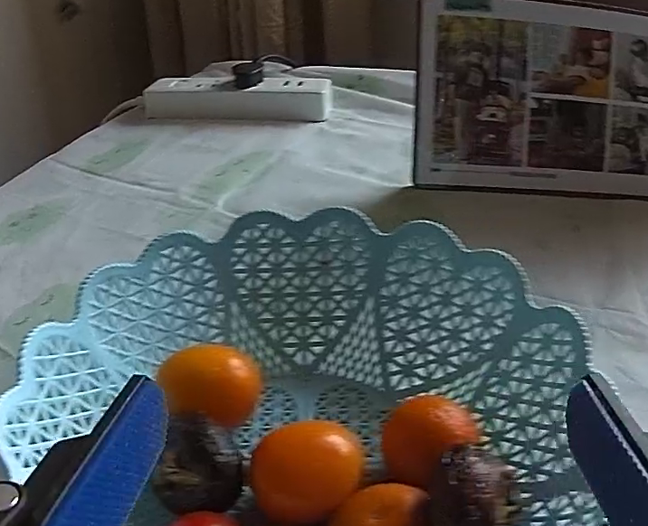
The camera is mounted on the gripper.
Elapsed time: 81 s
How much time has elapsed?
81 seconds

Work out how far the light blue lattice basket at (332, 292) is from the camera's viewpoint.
0.27 m.

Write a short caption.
A gripper over a blue basket of fruit on a table.

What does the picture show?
A gripper reaches over a scalloped light blue basket holding orange fruit and dark, rough-looking items, on a cloth-covered table with a power strip and a panel of pictures behind.

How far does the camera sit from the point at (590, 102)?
0.36 m.

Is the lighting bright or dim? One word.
Dim

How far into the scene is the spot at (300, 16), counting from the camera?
0.78 m.

